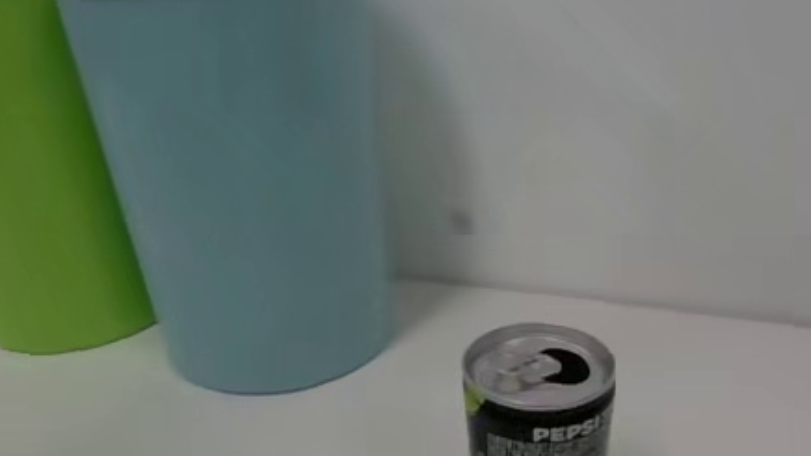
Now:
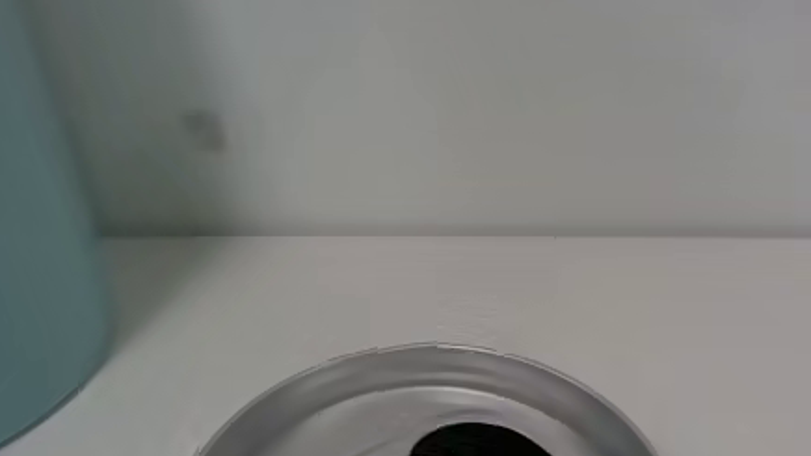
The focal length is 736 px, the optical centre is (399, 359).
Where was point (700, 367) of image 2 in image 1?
[748, 398]
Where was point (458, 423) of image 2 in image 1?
[553, 347]
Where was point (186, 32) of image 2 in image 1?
[460, 164]
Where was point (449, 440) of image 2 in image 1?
[549, 350]
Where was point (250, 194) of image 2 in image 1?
[482, 262]
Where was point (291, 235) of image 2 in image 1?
[504, 291]
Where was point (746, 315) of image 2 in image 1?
[794, 373]
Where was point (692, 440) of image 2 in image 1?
[726, 433]
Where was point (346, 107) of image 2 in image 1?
[550, 215]
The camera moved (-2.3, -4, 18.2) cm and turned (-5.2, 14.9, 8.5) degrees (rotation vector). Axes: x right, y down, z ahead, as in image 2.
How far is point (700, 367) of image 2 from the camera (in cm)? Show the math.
Match in image 1: (748, 398)
Lens distortion: small
With the camera's turn undone = (748, 398) rotated by (5.2, -14.9, -8.5) degrees = (533, 296)
Parallax in x = 533 - 700 = -167 px
Pixels from centre = 533 - 399 = 134 px
Depth = (focal length * move right - pixels from centre * move ahead) / parallax = (736 * (-2.3) - 134 * 18.2) / (-167) = (-1692.8 - 2438.8) / (-167) = -4131.6 / (-167) = 24.7 cm
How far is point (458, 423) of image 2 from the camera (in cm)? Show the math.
Match in image 1: (553, 347)
Lens distortion: small
With the camera's turn undone = (553, 347) rotated by (5.2, -14.9, -8.5) degrees = (352, 272)
Parallax in y = 272 - 423 = -151 px
Pixels from centre = 272 - 359 = -87 px
Depth = (focal length * move down - pixels from centre * move ahead) / parallax = (736 * (-4) - (-87) * 18.2) / (-151) = (-2944 - (-1583.4)) / (-151) = -1360.6 / (-151) = 9.0 cm
